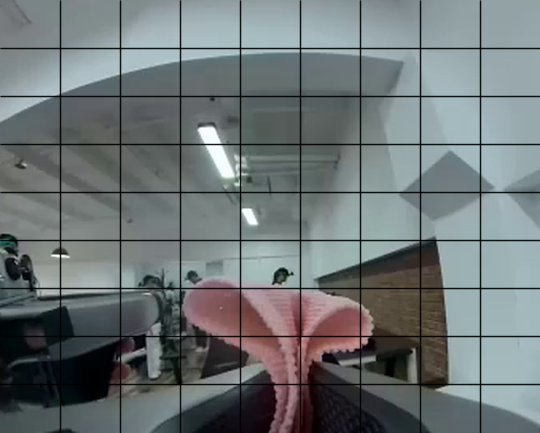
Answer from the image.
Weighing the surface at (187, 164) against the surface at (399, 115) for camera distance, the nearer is the surface at (399, 115).
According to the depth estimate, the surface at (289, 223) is 17 ft from the camera.
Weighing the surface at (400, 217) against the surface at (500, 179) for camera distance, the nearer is the surface at (500, 179).
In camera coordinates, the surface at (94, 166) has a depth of 12 ft.
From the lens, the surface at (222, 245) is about 17 ft away.
